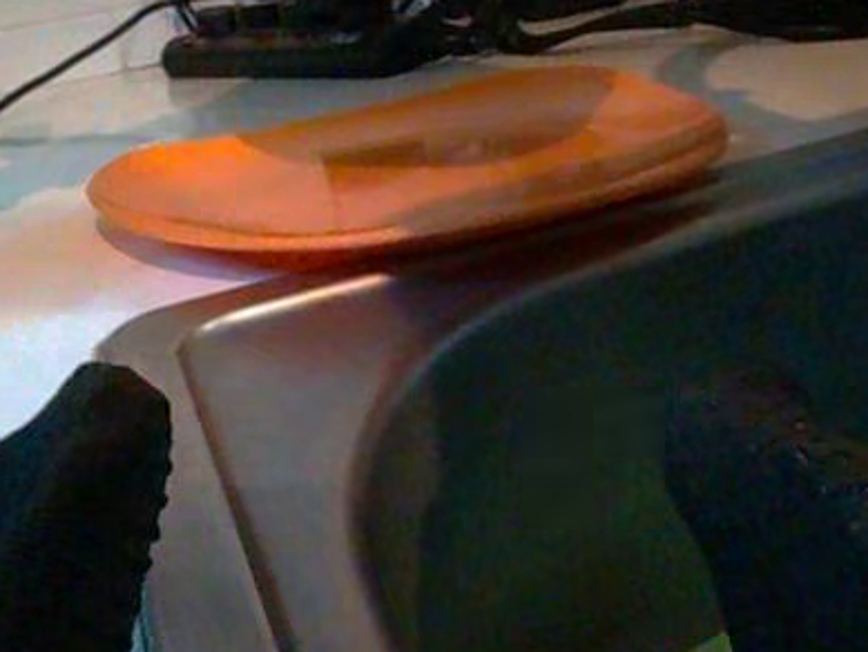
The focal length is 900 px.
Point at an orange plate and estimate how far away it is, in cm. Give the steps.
Position in the image: (500, 150)
Opposite edges: (130, 230), (711, 108)
Size in pixels = √((711 - 130)² + (230 - 108)²) = 594 px
True size ≈ 21.5 cm
Depth = focal length · true size / size in pixels = 900 · 21.5 / 594 = 32.6 cm
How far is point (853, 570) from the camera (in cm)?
6.8
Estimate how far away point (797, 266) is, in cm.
28.3
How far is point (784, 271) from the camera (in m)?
0.282
